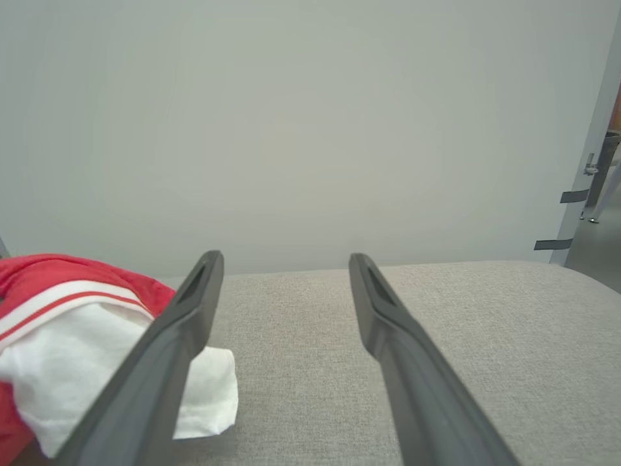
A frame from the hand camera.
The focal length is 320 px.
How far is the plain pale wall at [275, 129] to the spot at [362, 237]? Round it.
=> roughly 26 cm
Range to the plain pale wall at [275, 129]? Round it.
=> Estimated at 53 cm.
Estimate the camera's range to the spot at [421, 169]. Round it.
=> 56 cm.
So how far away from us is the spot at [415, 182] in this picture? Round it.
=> Depth: 57 cm.
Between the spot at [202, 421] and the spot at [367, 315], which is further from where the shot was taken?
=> The spot at [202, 421], I'd say.
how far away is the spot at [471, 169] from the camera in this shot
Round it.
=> Depth: 56 cm.
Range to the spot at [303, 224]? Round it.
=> Depth: 61 cm.
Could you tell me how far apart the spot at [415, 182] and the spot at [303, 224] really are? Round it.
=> About 21 cm apart.
